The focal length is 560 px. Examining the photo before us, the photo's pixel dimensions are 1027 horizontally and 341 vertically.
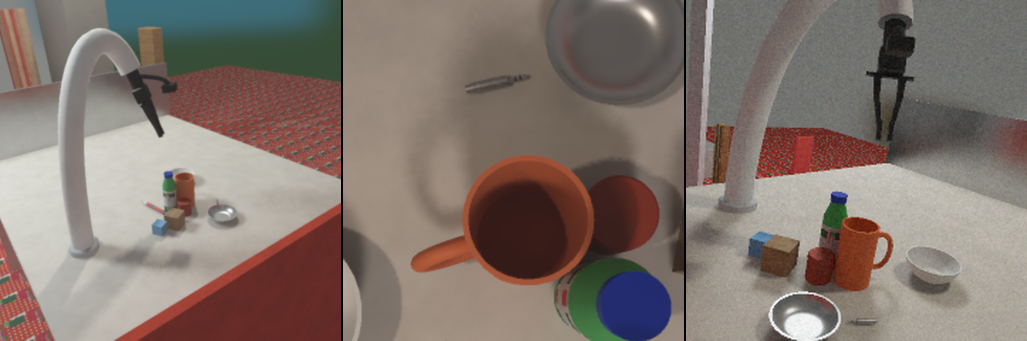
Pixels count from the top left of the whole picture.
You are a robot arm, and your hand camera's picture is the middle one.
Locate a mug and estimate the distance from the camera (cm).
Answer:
(519, 223), 38.5 cm

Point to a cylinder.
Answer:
(622, 215)

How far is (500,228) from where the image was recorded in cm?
38.4

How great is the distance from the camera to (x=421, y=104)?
40.5 centimetres

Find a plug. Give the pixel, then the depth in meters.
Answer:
[492, 84], 0.401 meters

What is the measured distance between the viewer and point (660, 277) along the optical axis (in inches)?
15.10

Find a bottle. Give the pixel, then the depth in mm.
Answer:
[615, 304], 242 mm

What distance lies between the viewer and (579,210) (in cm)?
30.6
